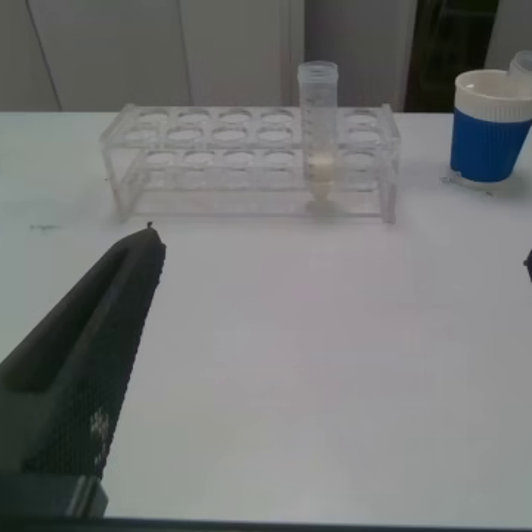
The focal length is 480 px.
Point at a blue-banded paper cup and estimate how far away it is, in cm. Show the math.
Position in the image: (491, 117)
Opposite edges: (494, 184), (501, 71)
Apparent size = √((501 - 494)² + (184 - 71)²) = 113 px
Real size ≈ 10.4 cm
Distance = focal length · real size / apparent size = 480 · 10.4 / 113 = 44.2 cm
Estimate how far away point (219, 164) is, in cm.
39.8
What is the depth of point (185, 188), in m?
0.43
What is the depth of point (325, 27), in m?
1.17
